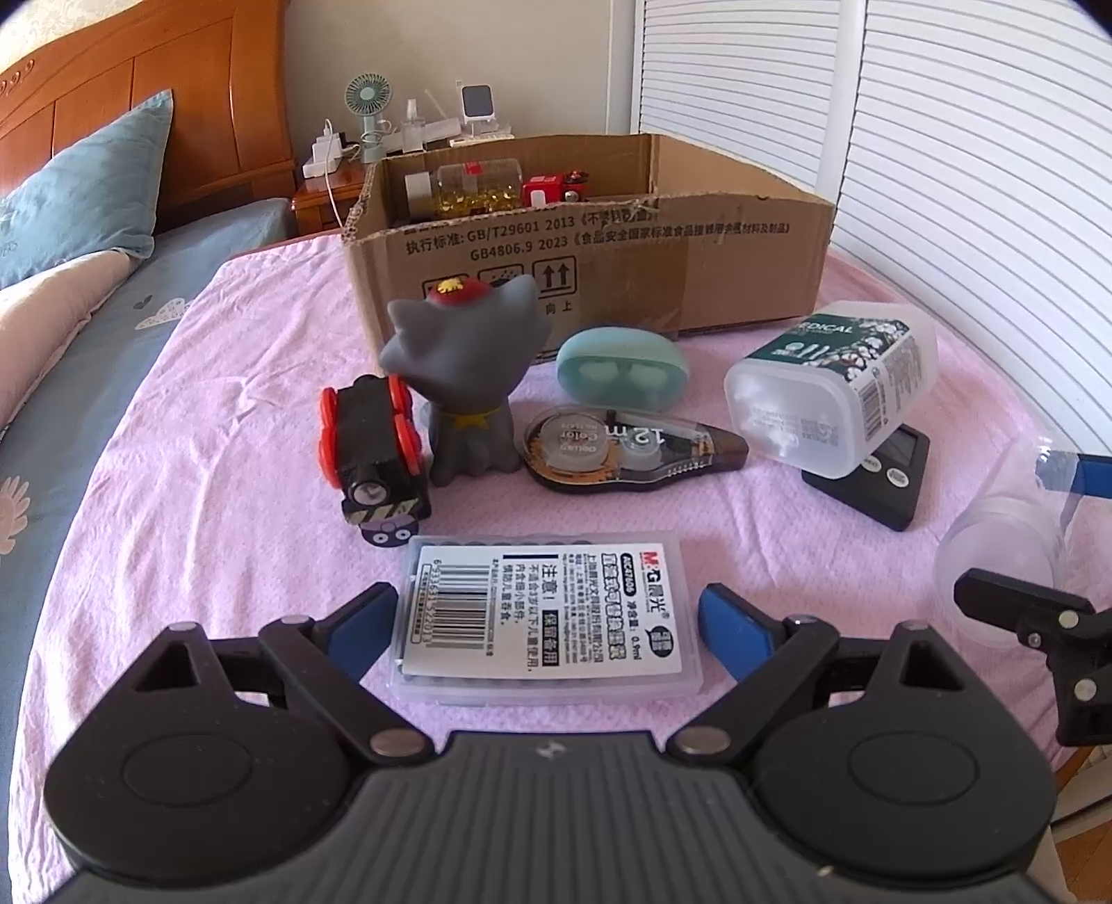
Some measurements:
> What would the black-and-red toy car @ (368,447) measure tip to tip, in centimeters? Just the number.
5.7
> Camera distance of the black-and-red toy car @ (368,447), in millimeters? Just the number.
144
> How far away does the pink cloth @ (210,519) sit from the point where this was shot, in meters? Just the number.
0.179
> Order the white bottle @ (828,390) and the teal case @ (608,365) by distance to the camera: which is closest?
white bottle
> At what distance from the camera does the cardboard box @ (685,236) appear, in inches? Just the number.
8.5
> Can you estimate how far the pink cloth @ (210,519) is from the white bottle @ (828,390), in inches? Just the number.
9.3
